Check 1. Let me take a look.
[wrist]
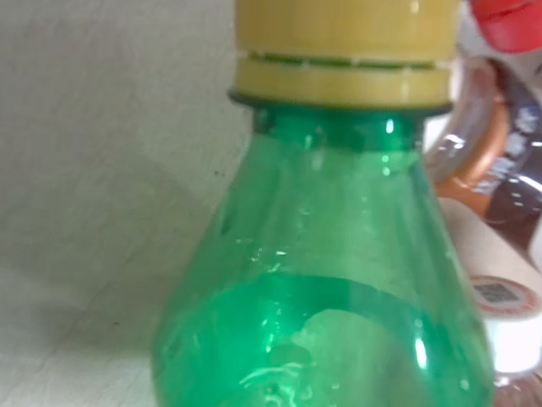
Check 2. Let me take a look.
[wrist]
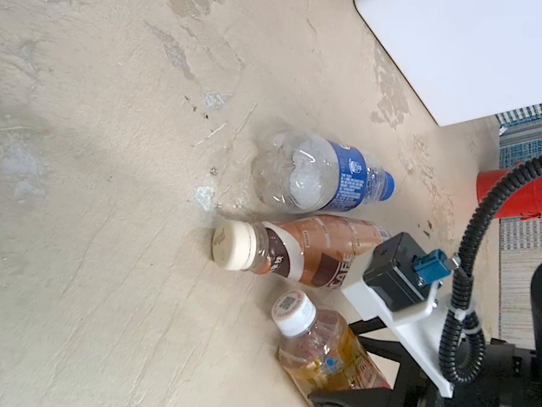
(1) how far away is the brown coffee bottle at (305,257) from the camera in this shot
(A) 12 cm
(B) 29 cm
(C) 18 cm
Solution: B
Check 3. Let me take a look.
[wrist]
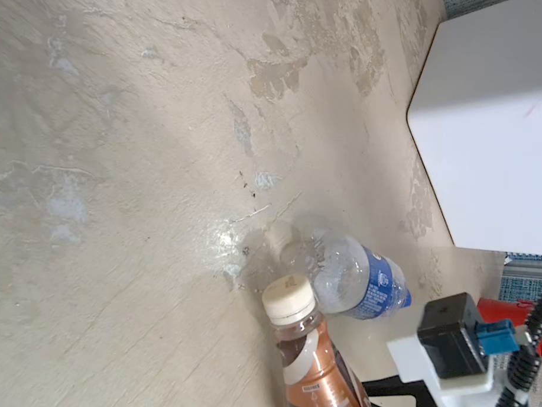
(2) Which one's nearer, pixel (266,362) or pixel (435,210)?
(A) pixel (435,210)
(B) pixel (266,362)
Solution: B
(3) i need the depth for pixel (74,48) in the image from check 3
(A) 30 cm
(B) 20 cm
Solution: B
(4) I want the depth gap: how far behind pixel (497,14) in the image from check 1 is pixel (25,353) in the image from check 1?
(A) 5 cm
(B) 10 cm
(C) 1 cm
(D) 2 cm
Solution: D
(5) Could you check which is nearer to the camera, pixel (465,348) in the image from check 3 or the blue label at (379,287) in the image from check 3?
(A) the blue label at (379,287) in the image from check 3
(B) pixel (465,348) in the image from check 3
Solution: B
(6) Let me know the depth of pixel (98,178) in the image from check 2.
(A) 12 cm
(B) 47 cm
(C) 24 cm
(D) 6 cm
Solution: C
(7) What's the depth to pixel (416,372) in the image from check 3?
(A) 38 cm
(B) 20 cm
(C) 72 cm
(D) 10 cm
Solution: B
